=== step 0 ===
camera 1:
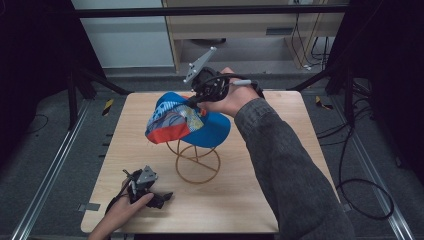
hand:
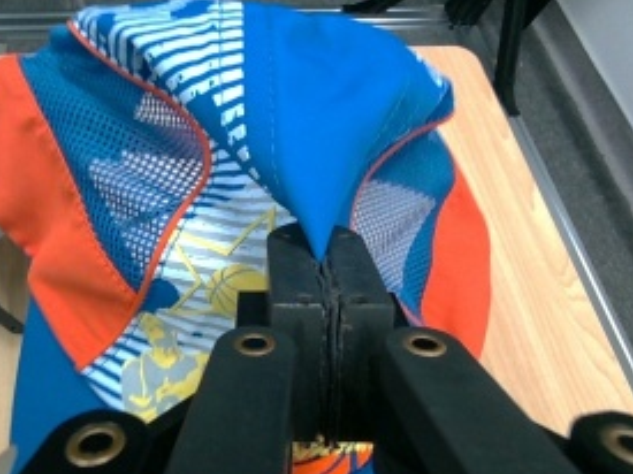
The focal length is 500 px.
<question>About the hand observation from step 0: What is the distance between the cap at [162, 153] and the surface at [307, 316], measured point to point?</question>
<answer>distance from the cap at [162, 153] to the surface at [307, 316] is roughly 3.1 inches</answer>
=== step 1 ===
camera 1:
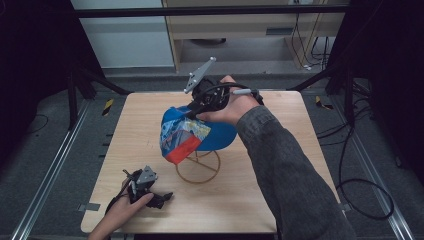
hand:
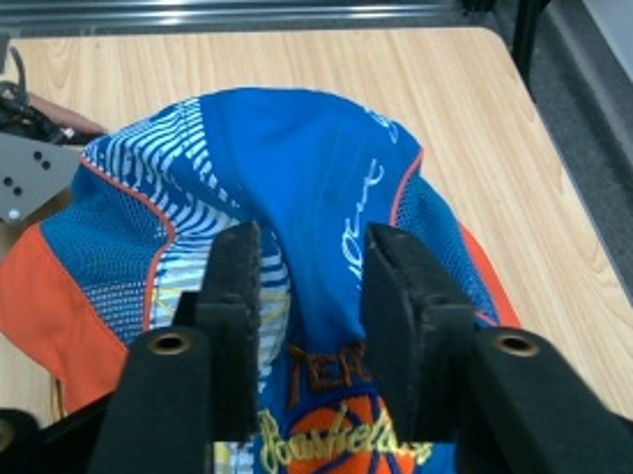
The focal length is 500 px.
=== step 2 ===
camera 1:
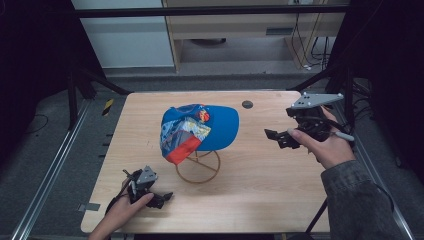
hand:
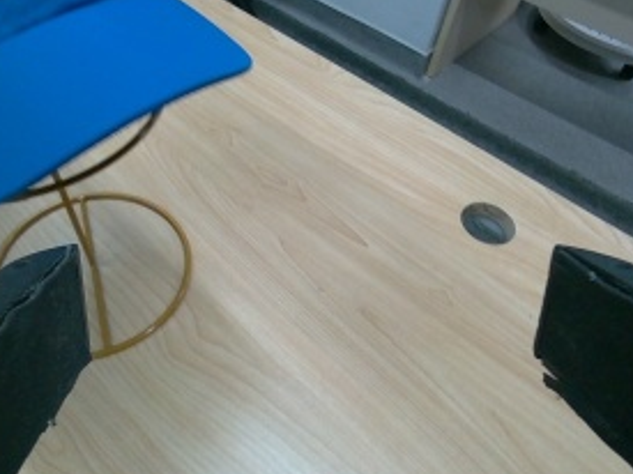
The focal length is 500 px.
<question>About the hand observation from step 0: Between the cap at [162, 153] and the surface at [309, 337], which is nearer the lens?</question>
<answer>When the surface at [309, 337] and the cap at [162, 153] are compared by distance to the camera, the closer is the surface at [309, 337].</answer>
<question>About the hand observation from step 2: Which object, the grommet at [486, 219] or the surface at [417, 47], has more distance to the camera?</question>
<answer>Of the grommet at [486, 219] and the surface at [417, 47], the one farther from the camera is the surface at [417, 47].</answer>
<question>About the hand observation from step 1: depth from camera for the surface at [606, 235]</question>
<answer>The camera sees the surface at [606, 235] at a depth of 51.8 inches.</answer>
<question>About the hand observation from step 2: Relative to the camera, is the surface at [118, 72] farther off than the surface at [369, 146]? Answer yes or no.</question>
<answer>no</answer>
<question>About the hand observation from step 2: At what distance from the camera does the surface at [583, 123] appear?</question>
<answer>The scene depth at the surface at [583, 123] is 61.9 inches.</answer>
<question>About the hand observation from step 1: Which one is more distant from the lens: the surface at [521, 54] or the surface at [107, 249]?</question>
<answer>Comparing the surface at [521, 54] with the surface at [107, 249], the object at greater depth is the surface at [521, 54].</answer>
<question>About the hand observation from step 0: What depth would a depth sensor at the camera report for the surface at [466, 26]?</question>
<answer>The range from the camera to the surface at [466, 26] is 59.9 inches.</answer>
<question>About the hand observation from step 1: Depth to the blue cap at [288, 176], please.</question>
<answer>Seen from the camera, the blue cap at [288, 176] lies at a depth of 4.7 inches.</answer>
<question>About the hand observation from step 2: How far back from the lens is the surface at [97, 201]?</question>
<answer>As far as I can tell, the surface at [97, 201] is 17.0 inches from the camera.</answer>
